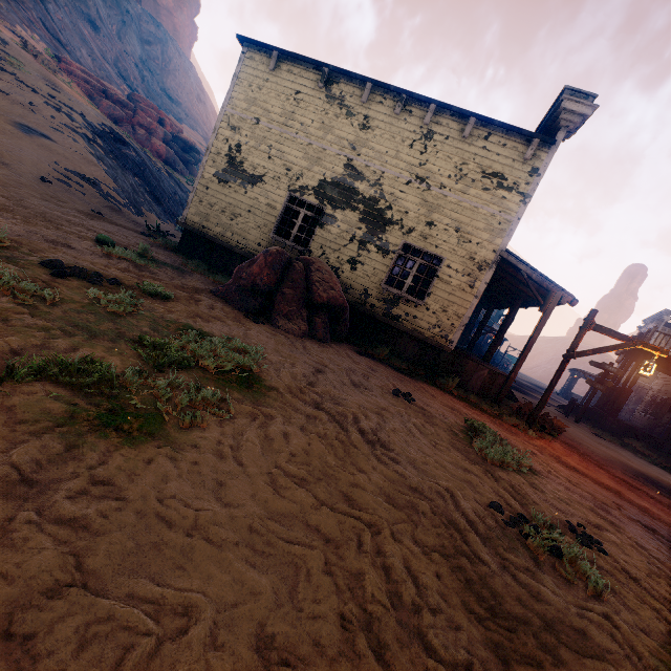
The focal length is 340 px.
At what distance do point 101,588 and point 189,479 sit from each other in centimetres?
74

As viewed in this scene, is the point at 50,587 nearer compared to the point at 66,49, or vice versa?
the point at 50,587

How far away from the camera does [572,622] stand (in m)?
2.34

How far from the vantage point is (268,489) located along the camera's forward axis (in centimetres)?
227

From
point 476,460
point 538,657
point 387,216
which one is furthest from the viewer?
point 387,216

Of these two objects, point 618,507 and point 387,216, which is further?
point 387,216

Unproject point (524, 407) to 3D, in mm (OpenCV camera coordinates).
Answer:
(5491, 2084, 9734)

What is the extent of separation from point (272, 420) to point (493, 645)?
7.24 ft

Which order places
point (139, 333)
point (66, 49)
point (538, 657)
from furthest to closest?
point (66, 49) > point (139, 333) > point (538, 657)

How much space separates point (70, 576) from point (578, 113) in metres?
12.3

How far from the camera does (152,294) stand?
537 centimetres

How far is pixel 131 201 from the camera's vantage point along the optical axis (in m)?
18.5

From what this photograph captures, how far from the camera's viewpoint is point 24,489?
157 centimetres

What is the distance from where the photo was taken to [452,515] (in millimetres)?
3004

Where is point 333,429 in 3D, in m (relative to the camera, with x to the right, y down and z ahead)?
(-0.02, 1.01, 3.62)

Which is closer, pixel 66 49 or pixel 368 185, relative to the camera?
pixel 368 185

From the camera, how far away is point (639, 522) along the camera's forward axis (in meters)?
5.31

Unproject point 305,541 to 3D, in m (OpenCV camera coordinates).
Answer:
(-0.18, 1.22, 1.99)

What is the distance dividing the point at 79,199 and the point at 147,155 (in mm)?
17554

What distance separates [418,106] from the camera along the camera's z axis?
32.1ft

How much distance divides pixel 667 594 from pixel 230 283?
8092 millimetres

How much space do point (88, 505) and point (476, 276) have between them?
32.7 ft

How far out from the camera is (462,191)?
9.63 m
